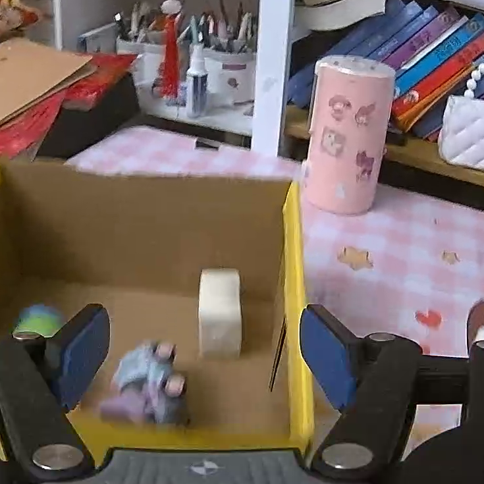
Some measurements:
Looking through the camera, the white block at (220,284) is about 0.371 m away.
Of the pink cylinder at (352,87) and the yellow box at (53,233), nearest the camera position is the yellow box.
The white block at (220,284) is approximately 0.029 m in width.
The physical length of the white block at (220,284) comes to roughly 0.068 m.
